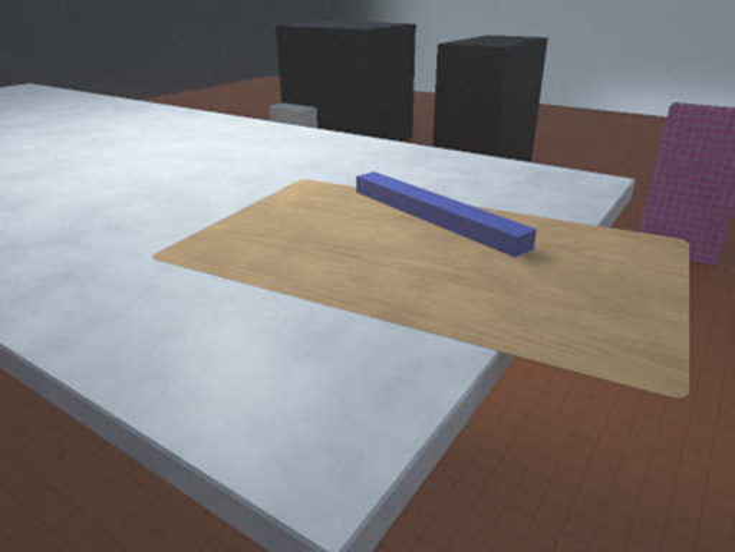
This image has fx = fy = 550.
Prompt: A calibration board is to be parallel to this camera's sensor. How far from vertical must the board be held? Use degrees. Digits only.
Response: 28

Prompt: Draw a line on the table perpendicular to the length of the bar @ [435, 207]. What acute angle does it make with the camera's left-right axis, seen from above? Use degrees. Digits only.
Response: 39

